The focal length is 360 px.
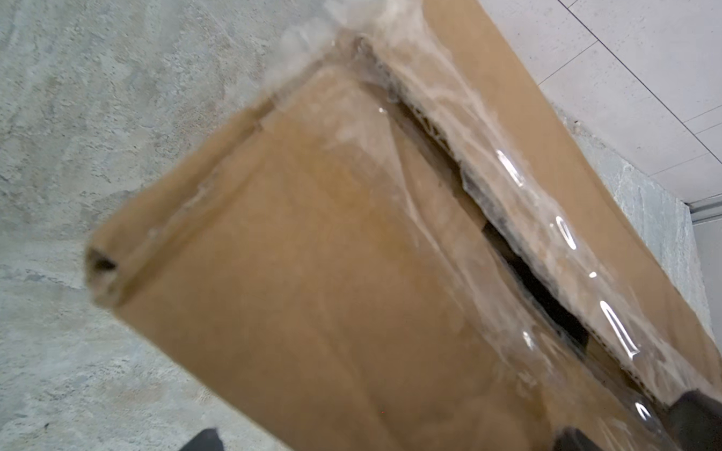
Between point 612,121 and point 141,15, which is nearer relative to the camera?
point 141,15

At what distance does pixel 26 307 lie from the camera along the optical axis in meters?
0.170

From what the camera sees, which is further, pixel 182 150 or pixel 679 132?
pixel 679 132

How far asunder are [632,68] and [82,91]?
0.538m

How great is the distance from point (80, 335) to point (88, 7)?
0.168m

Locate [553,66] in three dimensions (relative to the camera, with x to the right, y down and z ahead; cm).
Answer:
(24.0, -18.3, 43.9)

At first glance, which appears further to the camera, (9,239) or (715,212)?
(715,212)

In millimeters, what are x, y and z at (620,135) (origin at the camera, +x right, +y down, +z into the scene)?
(394, -127, 520)

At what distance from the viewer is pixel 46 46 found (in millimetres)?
202

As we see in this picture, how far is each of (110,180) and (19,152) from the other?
36 mm

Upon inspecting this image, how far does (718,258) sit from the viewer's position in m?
0.602

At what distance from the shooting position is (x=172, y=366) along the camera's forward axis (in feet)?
0.618

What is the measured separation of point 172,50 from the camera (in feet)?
0.765

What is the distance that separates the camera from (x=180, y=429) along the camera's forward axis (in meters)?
0.183

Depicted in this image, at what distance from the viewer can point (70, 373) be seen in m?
0.170

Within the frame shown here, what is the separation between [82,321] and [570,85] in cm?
53.6

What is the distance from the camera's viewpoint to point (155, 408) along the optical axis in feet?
0.593

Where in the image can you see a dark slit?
[516, 264]
